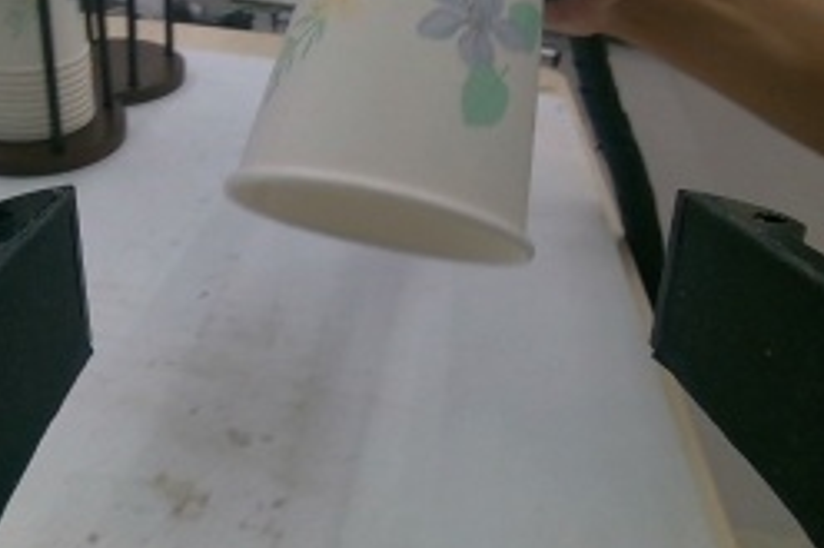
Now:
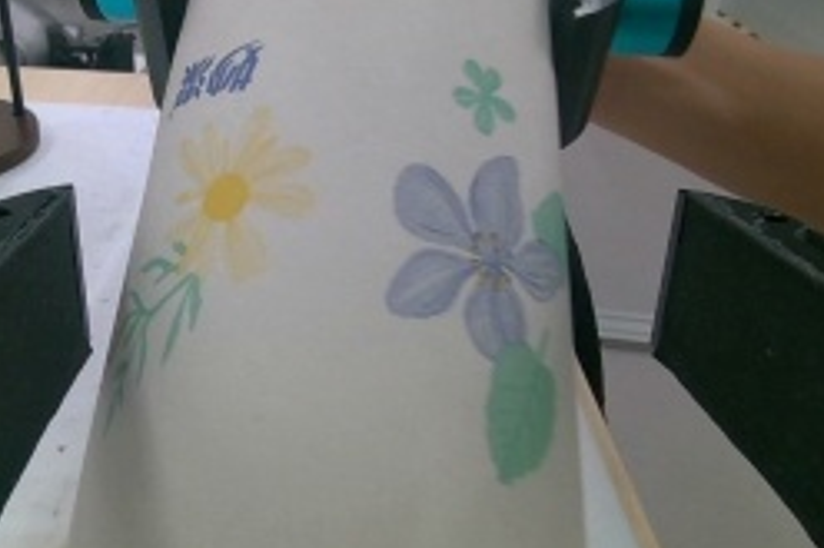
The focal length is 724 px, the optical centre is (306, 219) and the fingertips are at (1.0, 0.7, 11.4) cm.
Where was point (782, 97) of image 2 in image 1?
out of view
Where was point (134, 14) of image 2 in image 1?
out of view
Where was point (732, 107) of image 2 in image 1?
[797, 58]
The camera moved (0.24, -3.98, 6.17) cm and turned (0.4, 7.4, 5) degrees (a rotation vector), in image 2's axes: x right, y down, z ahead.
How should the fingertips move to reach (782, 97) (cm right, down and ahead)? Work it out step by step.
In image 1: out of view, so can't triangulate
Estimated depth ≈ 27.7 cm
Right of the camera ≈ 18.4 cm
Down from the camera ≈ -4.7 cm
From the fingertips = (right, down, depth) - fingertips = (18.4, -4.7, 27.7) - (1.0, 0.7, 11.4) = (17.4, -5.4, 16.3) cm
Would closing now pinch that exact spot? no
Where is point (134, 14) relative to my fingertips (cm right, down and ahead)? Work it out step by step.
In image 1: out of view, so can't triangulate
Estimated depth ≈ 12.7 cm
Right of the camera = (x - centre x) × depth / focal length = (134 - 306) × 12.7 / 724 = -3.0 cm
Down from the camera = (y - centre y) × depth / focal length = (14 - 219) × 12.7 / 724 = -3.6 cm
From the fingertips = (right, down, depth) - fingertips = (-3.0, -3.6, 12.7) - (1.0, 0.7, 11.4) = (-4.0, -4.3, 1.3) cm
Would closing now pinch that exact spot? no
